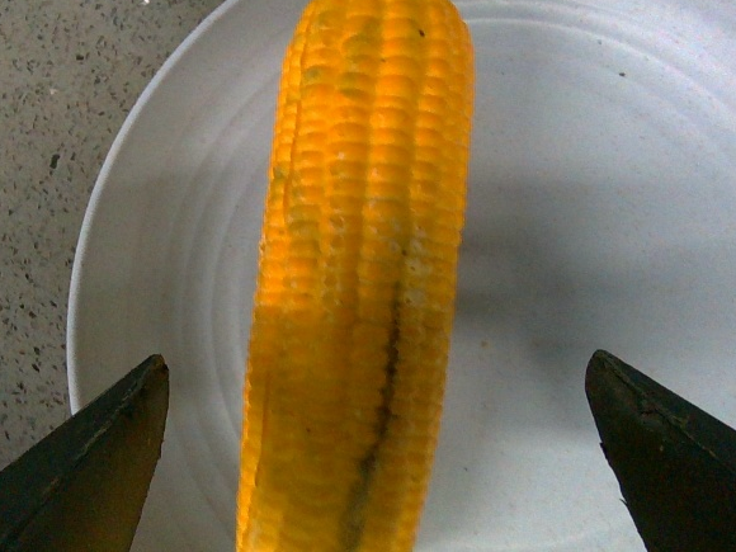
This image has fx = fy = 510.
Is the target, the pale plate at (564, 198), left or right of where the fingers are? Right, that's it.
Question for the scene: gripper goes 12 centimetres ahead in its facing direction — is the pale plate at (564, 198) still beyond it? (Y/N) N
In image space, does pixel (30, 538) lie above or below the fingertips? Pixel (30, 538) appears below the fingertips in the 2D image.
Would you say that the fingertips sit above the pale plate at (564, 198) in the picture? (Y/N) N.
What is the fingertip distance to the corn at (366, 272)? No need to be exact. The corn at (366, 272) is 2 centimetres away.
